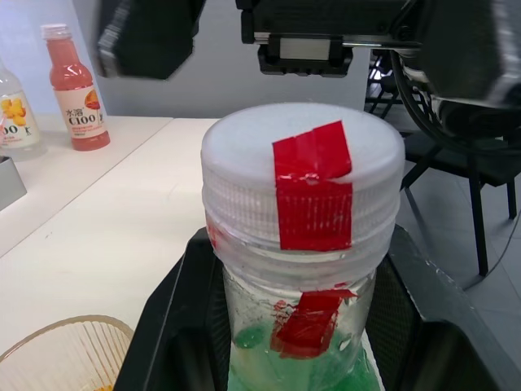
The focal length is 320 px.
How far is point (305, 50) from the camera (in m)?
0.113
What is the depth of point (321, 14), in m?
0.100
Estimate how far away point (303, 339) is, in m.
0.063
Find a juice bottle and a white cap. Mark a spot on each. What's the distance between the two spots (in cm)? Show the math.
Juice bottle: at (71, 77), depth ~ 50.4 cm
White cap: at (59, 30), depth ~ 48.2 cm
Difference across the image ~ 6.5 cm
Depth difference = 50.4 - 48.2 = 2.2 cm
Total distance = sqrt(difference across the image**2 + depth difference**2) = sqrt(6.5**2 + 2.2**2) = 6.9 cm
